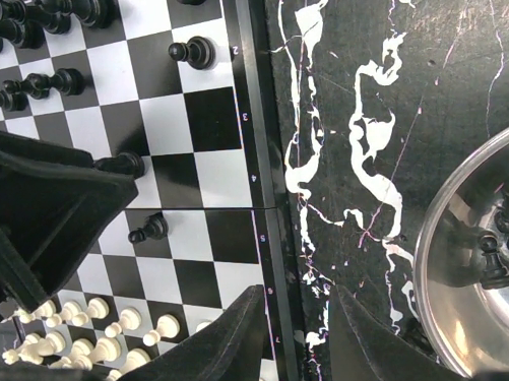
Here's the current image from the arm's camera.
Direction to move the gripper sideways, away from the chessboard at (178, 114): right.
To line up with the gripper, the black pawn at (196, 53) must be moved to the right in this image.
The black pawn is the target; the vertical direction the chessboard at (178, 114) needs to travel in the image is up.
